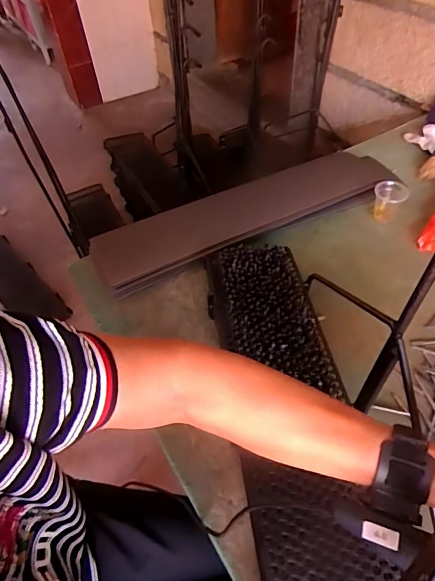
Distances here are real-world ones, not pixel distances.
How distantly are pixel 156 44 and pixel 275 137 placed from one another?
1043mm

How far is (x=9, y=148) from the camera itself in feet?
6.005

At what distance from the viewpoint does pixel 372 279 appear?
2.367 feet

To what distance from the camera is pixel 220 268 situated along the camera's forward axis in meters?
0.639

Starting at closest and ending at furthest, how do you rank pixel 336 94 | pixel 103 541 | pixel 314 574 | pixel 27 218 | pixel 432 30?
pixel 314 574 → pixel 103 541 → pixel 432 30 → pixel 336 94 → pixel 27 218

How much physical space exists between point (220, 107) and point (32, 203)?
0.961 m

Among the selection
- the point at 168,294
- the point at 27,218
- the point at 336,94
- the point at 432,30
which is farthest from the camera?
the point at 27,218

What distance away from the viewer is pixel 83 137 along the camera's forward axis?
1.993m

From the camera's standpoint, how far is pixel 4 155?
181.6cm

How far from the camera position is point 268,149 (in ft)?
4.837

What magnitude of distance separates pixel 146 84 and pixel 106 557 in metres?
2.300

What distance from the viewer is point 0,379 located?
8.81 inches

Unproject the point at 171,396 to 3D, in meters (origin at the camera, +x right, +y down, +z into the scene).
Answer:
(-0.035, 0.081, 0.312)

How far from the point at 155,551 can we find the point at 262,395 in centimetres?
32.1

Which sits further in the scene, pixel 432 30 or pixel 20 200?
pixel 20 200

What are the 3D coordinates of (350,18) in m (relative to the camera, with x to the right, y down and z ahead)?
(0.420, -0.858, 1.250)

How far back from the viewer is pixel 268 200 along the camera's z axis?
81.8 cm

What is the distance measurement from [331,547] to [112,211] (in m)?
1.258

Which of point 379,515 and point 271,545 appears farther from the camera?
point 271,545

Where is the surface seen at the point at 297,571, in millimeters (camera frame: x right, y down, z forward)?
(78, 271, 393)

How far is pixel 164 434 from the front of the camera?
55.6 centimetres

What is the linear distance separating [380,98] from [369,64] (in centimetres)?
11.2
